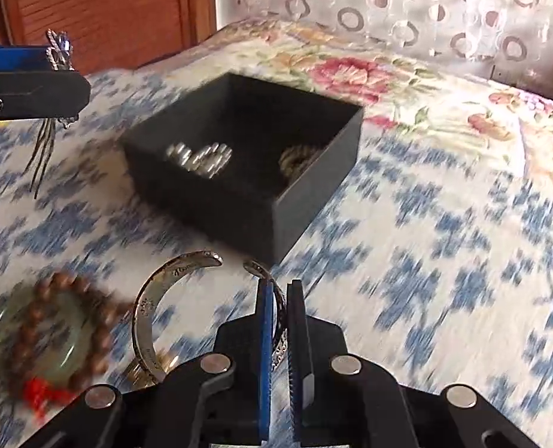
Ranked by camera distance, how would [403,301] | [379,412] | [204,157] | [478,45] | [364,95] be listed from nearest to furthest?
[379,412], [403,301], [204,157], [364,95], [478,45]

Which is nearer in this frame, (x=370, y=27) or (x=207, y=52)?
(x=207, y=52)

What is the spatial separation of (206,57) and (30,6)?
584 mm

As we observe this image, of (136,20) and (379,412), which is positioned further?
(136,20)

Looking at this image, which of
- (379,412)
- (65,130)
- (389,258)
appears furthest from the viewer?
(65,130)

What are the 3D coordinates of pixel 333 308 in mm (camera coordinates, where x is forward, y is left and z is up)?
(207, -33, -49)

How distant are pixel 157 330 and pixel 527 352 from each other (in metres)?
0.220

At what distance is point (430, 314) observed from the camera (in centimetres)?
20.0

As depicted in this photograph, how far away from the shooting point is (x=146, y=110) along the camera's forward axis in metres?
0.373

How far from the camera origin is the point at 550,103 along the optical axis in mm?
1012

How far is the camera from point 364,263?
229 millimetres

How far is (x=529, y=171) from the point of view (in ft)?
2.488

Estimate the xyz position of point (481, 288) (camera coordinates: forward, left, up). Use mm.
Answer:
(211, -132, -44)

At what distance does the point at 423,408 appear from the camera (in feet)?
0.212

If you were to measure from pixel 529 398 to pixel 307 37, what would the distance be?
1.398 meters

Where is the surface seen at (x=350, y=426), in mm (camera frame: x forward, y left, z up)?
(63, -14, -40)

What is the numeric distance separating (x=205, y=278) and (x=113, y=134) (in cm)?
20.9

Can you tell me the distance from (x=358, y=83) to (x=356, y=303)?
999 mm

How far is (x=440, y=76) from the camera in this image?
3.602 feet

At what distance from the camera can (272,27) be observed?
130.1cm

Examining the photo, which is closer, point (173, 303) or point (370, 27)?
point (173, 303)

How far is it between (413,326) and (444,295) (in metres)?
0.032

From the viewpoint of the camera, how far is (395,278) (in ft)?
0.722
